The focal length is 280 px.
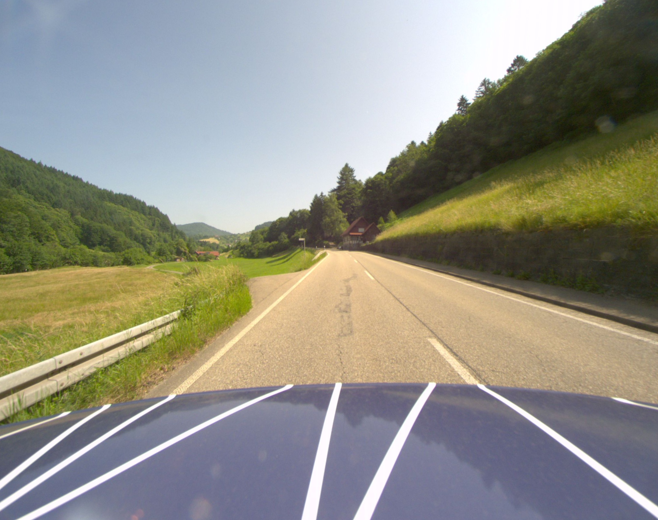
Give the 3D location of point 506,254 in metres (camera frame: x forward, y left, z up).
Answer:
(11.14, -7.37, 0.23)

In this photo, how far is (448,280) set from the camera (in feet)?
38.9

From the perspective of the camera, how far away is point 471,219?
49.1ft

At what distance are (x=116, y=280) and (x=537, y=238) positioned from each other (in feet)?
285

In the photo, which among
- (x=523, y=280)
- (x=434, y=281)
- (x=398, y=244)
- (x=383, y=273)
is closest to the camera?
(x=523, y=280)

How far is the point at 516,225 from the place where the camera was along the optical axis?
10.8 metres

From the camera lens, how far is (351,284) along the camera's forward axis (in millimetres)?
11363

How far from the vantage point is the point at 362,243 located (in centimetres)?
6237

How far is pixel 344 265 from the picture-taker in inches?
826

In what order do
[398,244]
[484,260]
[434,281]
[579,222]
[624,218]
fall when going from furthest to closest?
[398,244] → [484,260] → [434,281] → [579,222] → [624,218]

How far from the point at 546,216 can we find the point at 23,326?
151 ft

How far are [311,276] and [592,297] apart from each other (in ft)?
36.0

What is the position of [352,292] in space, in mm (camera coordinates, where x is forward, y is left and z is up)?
(9499, -824, -1111)

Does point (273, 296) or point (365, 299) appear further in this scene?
point (273, 296)

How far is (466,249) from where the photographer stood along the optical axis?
1503 centimetres

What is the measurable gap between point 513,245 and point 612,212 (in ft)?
12.1

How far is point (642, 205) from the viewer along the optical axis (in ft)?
21.6

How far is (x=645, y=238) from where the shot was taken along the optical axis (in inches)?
237

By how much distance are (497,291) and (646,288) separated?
3442 millimetres

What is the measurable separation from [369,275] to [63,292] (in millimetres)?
65759

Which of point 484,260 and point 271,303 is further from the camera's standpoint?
point 484,260

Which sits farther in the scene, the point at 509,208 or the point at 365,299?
the point at 509,208

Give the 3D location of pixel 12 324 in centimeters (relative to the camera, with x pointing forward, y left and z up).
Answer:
(3363, 3610, -726)
